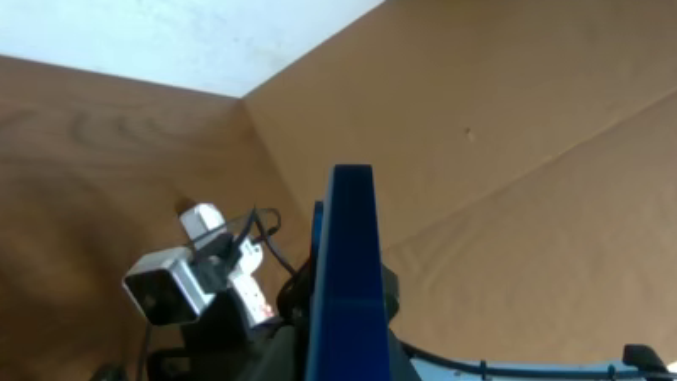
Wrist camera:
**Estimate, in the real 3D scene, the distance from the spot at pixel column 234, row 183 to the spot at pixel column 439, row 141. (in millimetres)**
388

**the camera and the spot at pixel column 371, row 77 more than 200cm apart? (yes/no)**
No

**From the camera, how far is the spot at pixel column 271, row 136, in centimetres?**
112.2

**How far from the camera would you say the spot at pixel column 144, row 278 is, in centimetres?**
33.4

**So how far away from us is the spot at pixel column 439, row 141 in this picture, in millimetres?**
1029

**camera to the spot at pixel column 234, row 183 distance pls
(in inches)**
35.6

